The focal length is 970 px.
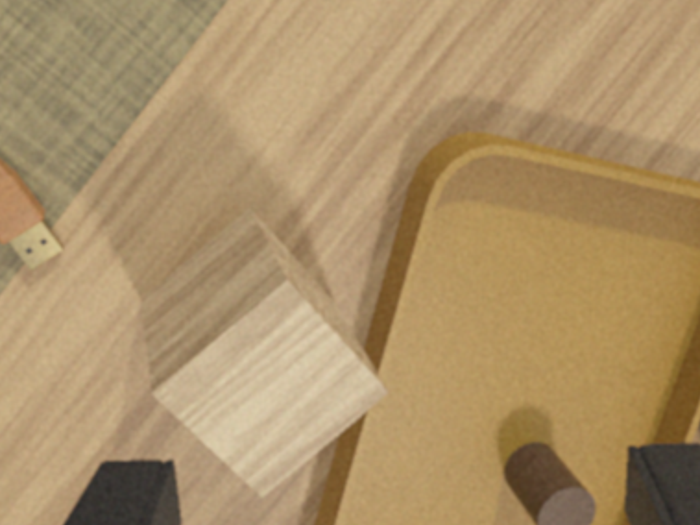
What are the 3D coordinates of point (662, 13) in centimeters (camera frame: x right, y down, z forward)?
(11.0, -8.8, 33.6)

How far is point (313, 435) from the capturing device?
28.0 cm

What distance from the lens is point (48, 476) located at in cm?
33.9

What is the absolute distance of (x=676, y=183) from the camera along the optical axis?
337mm

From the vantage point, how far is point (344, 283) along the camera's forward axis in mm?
342

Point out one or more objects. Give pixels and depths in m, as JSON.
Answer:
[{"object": "tray", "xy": [505, 366], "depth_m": 0.366}, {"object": "block", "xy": [255, 355], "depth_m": 0.267}, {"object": "cylinder", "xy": [549, 492], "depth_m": 0.353}, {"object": "plug", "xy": [12, 211], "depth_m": 0.296}]

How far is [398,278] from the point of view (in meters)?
0.33

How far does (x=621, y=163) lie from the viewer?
0.35 m

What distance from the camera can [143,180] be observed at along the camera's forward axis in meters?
0.31

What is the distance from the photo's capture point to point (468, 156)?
314 millimetres
